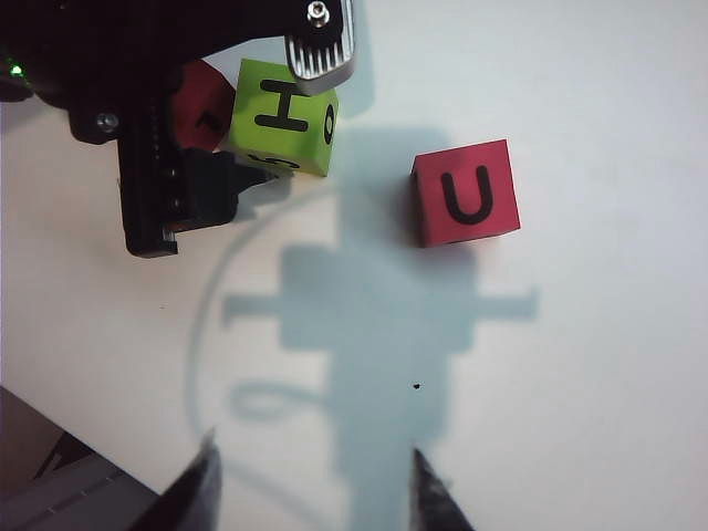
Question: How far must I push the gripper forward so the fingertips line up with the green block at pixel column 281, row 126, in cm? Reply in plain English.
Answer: To be level with the green block at pixel column 281, row 126, the gripper must still advance 22.1 centimetres.

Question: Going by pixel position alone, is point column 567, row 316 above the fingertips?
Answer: Yes.

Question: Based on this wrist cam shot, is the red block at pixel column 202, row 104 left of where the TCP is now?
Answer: yes

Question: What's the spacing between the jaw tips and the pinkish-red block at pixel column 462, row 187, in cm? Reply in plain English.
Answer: The pinkish-red block at pixel column 462, row 187 sits 20.9 centimetres from the gripper's fingertips.

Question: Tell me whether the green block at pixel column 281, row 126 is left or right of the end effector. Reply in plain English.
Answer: In the photo, the green block at pixel column 281, row 126 is found to the left of the gripper.

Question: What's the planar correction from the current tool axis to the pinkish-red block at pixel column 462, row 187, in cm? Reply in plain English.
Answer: Aligning the claw with the pinkish-red block at pixel column 462, row 187 in the end effector's frame takes 6.2 centimetres right and 2.8 centimetres down.

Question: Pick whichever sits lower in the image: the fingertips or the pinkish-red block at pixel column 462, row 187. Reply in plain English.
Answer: The fingertips are lower in the image.

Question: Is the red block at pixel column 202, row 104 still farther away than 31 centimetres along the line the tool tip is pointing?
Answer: no

